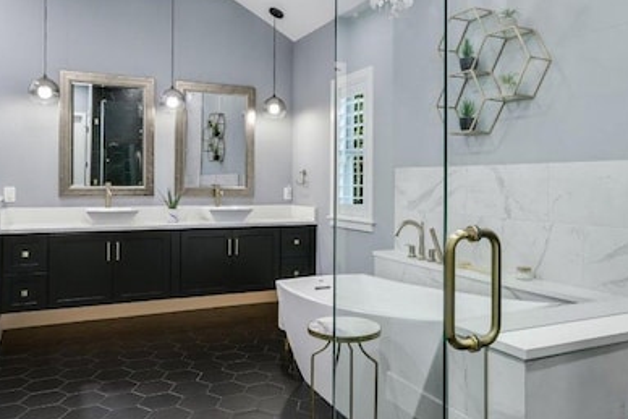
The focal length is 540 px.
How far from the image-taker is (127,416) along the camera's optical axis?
296cm

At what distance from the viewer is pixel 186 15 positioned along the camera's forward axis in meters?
5.32

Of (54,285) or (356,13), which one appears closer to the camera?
(356,13)

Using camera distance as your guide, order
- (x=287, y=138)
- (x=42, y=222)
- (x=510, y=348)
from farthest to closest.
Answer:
(x=287, y=138) > (x=42, y=222) > (x=510, y=348)

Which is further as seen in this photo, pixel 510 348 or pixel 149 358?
pixel 149 358

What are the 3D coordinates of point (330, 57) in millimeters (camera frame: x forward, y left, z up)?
(5058, -162, 1440)

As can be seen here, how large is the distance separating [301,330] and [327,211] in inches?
83.4

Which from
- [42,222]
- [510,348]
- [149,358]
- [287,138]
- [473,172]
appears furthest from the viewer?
[287,138]

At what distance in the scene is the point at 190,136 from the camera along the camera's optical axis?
542 cm

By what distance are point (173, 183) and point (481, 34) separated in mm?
3900

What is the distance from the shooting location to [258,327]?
467 cm

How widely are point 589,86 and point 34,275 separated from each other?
4.15 meters

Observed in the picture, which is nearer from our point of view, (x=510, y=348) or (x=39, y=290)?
(x=510, y=348)

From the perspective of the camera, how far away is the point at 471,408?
162 cm

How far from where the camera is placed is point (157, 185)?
5286mm

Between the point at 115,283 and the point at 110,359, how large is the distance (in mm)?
951

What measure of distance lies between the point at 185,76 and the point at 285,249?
6.52 ft

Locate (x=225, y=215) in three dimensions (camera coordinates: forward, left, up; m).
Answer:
(5.51, 0.89, -0.06)

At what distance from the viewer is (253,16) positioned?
564cm

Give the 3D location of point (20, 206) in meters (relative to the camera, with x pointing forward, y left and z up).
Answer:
(4.78, 2.55, 0.03)

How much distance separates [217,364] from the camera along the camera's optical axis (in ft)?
12.3

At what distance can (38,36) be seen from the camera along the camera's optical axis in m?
4.77

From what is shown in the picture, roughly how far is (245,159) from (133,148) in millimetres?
1117
